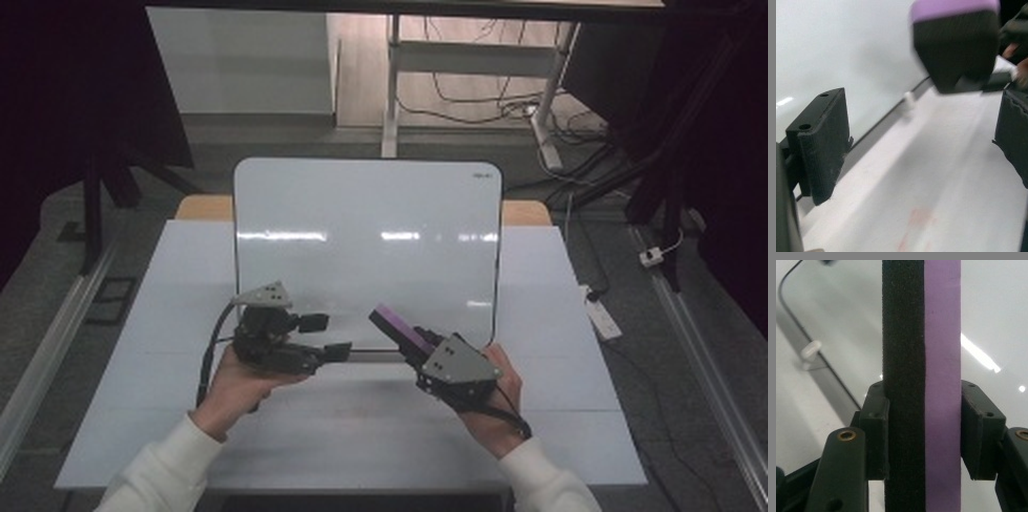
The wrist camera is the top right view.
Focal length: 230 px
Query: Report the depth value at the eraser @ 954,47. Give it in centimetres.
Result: Around 13.7 centimetres.
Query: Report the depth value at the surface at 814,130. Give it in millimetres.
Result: Around 75 millimetres.
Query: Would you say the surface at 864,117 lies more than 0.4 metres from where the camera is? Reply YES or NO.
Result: NO
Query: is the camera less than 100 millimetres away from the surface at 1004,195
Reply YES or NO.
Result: NO
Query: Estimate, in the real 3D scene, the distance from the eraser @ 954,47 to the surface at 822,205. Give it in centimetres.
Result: approx 16.6 centimetres
